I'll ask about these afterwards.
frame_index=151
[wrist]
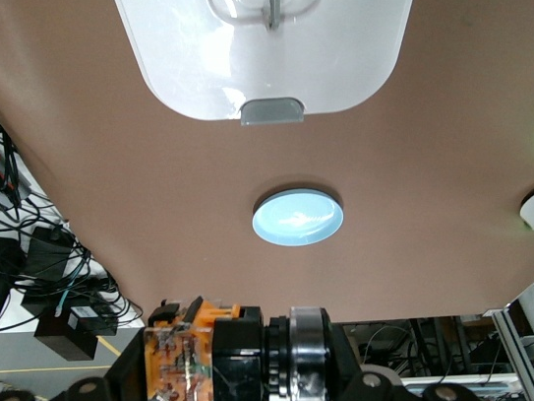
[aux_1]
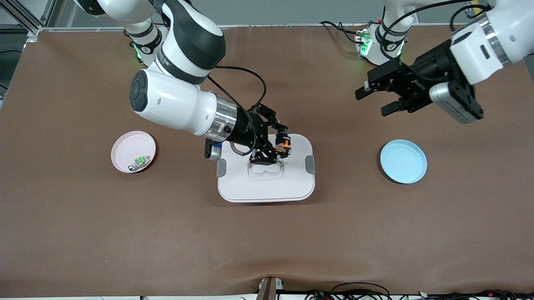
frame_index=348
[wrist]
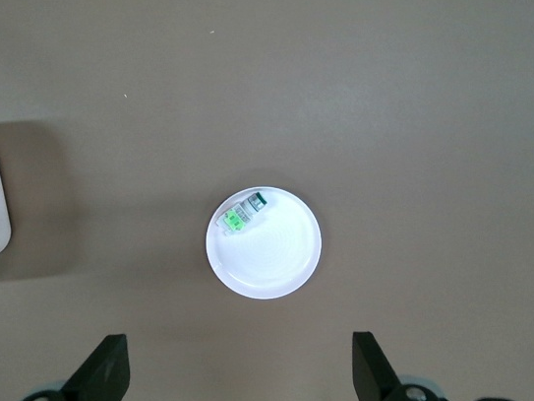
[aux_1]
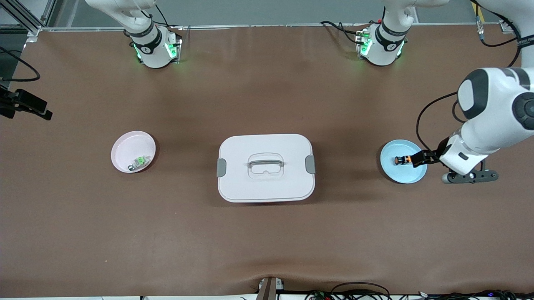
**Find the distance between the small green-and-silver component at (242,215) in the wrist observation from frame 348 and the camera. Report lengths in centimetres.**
59cm.

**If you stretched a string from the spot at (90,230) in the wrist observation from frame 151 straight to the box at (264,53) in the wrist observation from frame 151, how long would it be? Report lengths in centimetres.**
63cm.

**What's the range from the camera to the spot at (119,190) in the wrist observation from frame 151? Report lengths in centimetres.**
71cm.

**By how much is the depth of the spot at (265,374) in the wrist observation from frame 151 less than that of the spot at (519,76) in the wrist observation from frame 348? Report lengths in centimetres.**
46cm.

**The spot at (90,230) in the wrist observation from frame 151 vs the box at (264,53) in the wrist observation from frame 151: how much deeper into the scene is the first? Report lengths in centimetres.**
47cm.

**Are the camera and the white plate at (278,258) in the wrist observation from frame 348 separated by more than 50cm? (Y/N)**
Y.

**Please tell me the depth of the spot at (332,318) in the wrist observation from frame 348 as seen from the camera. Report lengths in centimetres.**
65cm.

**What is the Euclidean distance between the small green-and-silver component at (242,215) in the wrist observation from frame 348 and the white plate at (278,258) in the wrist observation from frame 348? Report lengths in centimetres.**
10cm.

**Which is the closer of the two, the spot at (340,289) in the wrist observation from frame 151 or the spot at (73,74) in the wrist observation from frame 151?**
The spot at (73,74) in the wrist observation from frame 151.

